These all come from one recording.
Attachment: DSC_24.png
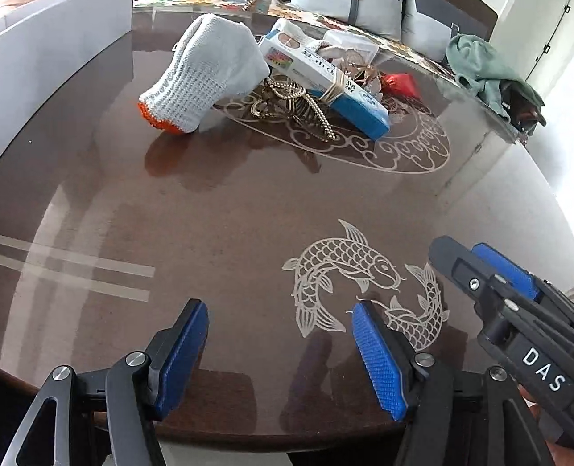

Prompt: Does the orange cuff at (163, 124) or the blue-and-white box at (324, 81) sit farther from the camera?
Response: the blue-and-white box

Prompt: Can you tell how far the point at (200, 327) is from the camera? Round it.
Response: 4 inches

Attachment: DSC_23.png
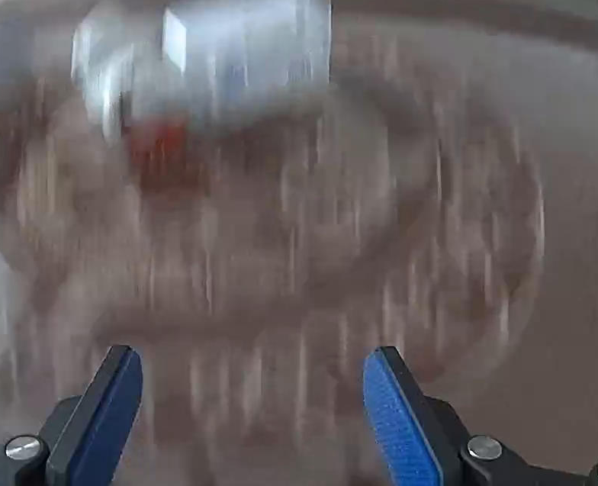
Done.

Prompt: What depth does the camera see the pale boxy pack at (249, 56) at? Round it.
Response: 9 inches

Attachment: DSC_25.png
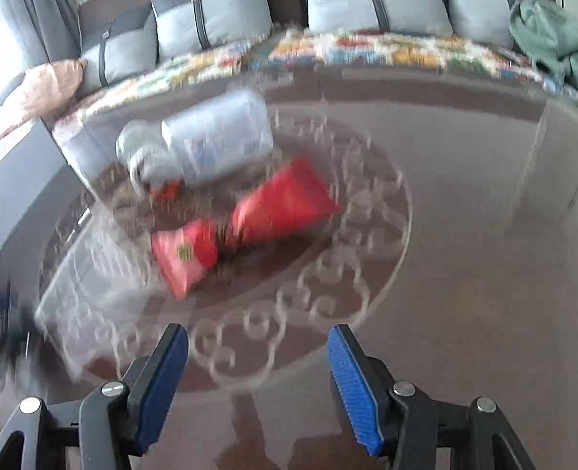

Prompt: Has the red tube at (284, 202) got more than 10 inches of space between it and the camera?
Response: nope

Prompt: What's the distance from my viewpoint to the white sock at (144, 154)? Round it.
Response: 9 inches

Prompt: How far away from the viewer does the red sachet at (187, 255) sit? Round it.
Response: 7 inches

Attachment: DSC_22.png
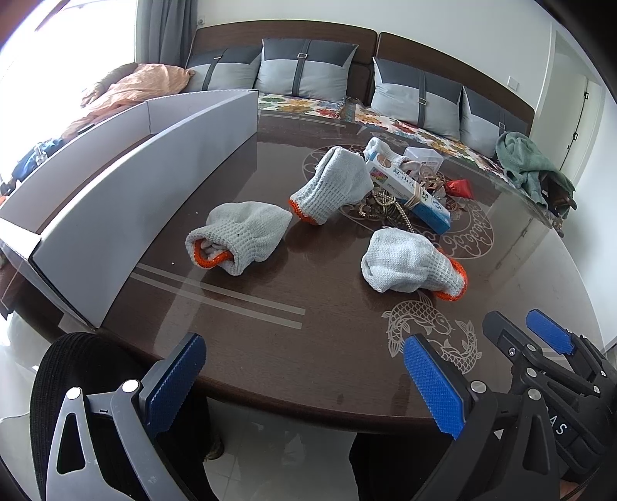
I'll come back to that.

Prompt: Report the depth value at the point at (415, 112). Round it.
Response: 39 inches

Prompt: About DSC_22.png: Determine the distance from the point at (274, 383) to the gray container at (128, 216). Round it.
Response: 8 inches

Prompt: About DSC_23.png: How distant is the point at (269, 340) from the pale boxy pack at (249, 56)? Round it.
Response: 6 inches

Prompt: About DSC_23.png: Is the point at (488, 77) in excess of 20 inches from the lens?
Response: nope

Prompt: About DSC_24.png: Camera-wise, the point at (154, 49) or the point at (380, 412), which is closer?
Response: the point at (380, 412)

